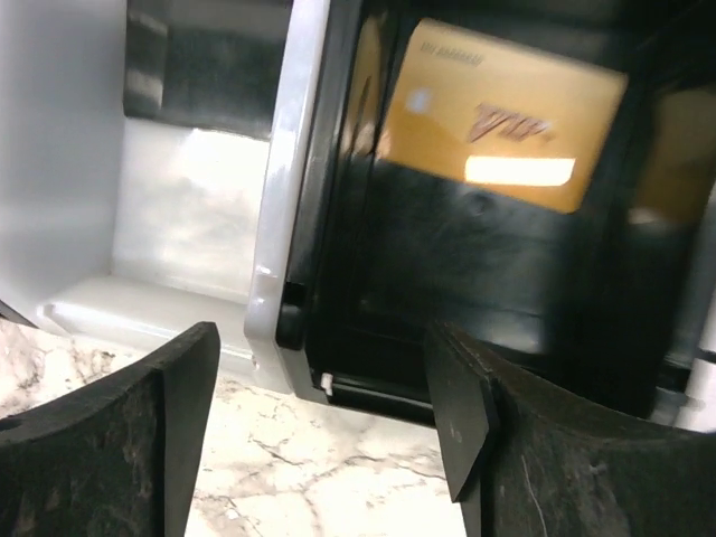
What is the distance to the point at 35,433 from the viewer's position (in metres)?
0.065

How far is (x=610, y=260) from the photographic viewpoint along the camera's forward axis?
18.7 cm

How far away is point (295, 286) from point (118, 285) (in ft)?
0.419

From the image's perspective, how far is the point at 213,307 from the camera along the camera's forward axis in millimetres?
223

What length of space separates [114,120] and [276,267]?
0.137 metres

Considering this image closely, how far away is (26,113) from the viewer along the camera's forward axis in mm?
174

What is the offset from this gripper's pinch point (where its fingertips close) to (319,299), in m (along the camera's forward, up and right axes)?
(0.005, 0.010, -0.001)

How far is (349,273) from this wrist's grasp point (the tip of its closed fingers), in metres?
0.069

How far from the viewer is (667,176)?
15.4cm

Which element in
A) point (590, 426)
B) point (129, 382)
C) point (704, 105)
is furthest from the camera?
point (704, 105)

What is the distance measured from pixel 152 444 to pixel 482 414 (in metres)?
0.064

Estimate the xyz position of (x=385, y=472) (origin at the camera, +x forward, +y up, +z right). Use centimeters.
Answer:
(23.4, -9.9, 1.3)

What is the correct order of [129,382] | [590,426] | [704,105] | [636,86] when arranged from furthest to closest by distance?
[636,86] → [704,105] → [129,382] → [590,426]

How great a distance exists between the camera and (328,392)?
0.591 feet

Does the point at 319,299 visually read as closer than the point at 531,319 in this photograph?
Yes

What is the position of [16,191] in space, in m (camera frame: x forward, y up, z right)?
(0.174, 0.028, -0.126)

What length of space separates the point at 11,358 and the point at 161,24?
0.640ft

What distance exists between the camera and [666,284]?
14.2 centimetres

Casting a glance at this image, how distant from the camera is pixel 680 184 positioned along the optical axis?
0.144 meters

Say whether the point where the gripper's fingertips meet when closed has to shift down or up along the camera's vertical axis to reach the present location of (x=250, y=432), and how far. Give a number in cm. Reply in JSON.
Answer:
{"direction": "down", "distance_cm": 6.4}

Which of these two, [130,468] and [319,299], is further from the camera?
[319,299]

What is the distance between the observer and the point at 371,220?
0.217m

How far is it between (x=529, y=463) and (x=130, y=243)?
220 millimetres

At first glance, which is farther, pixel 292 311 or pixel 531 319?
pixel 531 319

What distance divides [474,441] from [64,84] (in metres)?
0.199

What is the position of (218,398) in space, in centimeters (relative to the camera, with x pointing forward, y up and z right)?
(24.2, -6.6, -7.0)

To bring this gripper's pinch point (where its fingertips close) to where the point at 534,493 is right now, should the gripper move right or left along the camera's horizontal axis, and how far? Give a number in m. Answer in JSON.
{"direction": "right", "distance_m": 0.036}
